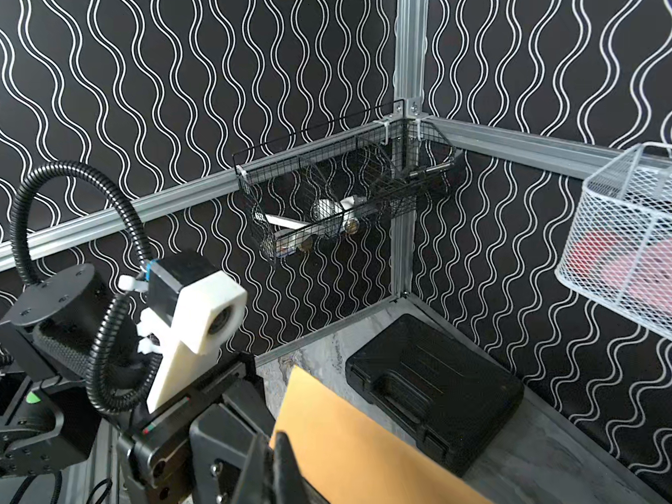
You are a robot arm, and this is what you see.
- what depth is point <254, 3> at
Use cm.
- The depth is 50.9 cm.
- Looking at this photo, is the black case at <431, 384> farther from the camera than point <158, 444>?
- yes
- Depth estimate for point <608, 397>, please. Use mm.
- 588 mm.
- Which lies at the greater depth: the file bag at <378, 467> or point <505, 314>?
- Looks like point <505, 314>.
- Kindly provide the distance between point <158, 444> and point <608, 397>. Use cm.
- It comes to 66.2 cm.
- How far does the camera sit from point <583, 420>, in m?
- It's 0.632 m away.
